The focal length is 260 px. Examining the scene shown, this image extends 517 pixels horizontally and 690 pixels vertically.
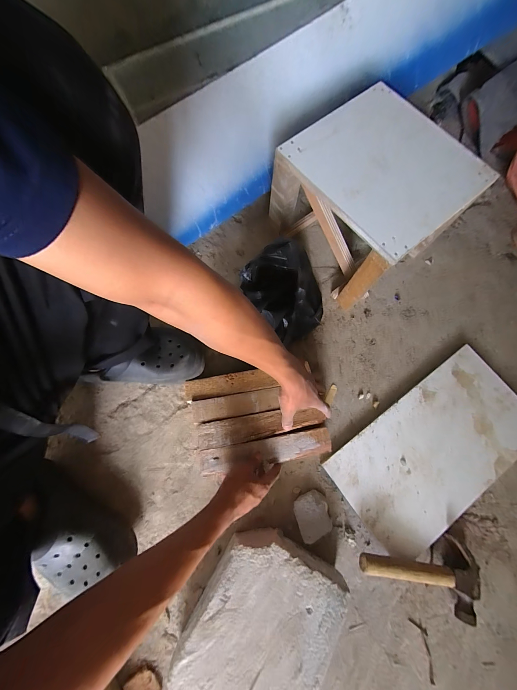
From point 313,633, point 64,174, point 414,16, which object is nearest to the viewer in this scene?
point 64,174

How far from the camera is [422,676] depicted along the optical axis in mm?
434

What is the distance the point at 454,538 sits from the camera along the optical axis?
0.472 meters

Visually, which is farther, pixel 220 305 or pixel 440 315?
pixel 440 315

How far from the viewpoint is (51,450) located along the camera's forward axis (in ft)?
1.673

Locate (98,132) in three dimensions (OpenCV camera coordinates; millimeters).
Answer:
(-110, -146, 177)

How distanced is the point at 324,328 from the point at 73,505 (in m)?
0.589

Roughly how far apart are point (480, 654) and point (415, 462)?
316 mm

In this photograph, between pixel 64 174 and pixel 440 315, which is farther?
pixel 440 315

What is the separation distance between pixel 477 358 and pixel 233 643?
691 mm

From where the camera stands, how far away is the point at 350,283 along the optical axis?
1.730 feet

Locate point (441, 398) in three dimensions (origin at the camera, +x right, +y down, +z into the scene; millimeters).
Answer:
(386, 113, 543)

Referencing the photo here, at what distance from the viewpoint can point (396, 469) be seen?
1.648 feet

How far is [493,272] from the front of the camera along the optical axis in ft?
2.131

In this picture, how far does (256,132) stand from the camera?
593mm

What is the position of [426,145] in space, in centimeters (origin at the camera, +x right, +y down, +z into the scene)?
(29.6, -35.2, 45.5)

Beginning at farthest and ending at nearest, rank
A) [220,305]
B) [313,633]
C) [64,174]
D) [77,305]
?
[313,633] > [77,305] > [220,305] > [64,174]

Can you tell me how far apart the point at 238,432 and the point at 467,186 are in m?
0.575

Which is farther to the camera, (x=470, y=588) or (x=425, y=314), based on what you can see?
(x=425, y=314)

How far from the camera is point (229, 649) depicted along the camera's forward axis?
0.379m

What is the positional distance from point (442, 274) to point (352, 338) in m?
0.301

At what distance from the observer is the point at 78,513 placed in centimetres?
44.1

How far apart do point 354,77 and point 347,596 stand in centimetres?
110.7
